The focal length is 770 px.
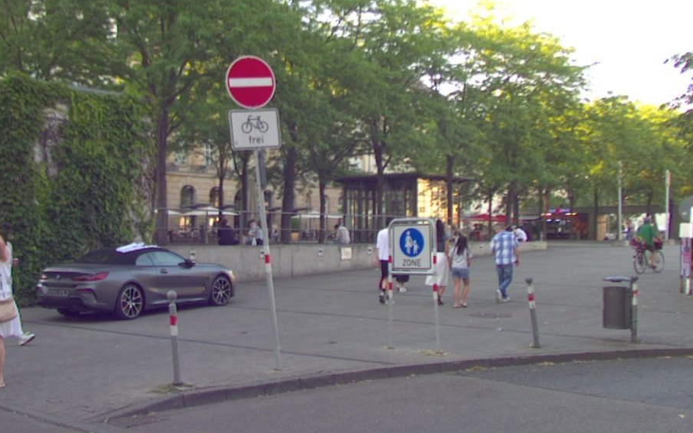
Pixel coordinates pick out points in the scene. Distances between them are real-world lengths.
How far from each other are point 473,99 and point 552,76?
26.4ft

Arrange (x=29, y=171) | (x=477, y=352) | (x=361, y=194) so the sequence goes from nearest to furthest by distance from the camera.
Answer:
(x=477, y=352)
(x=29, y=171)
(x=361, y=194)

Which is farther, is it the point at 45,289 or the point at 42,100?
the point at 42,100

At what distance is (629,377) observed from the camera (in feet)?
30.7

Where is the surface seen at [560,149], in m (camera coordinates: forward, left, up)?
(45.38, -11.58, 3.55)

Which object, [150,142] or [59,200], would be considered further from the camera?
[150,142]

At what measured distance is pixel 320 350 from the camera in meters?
10.5

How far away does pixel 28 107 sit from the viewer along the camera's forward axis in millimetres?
16314

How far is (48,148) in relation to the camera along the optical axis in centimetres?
1699

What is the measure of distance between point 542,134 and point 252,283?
2681cm

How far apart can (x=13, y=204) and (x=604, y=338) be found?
11.9 meters

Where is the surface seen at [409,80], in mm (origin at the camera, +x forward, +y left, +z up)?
(32329, -2396, 5352)

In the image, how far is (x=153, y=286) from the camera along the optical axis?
47.9ft

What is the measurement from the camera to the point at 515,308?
16.6 metres

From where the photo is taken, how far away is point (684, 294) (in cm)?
1911

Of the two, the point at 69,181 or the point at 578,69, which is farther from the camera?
the point at 578,69

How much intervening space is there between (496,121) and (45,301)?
91.4ft

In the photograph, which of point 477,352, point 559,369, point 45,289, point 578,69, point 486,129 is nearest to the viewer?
point 559,369

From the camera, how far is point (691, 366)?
10142 millimetres

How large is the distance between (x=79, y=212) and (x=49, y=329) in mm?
4871

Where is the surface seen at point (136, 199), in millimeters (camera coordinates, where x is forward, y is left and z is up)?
(19080, 5348, 436)

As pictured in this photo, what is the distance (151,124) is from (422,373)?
12.6 m

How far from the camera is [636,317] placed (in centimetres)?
1160
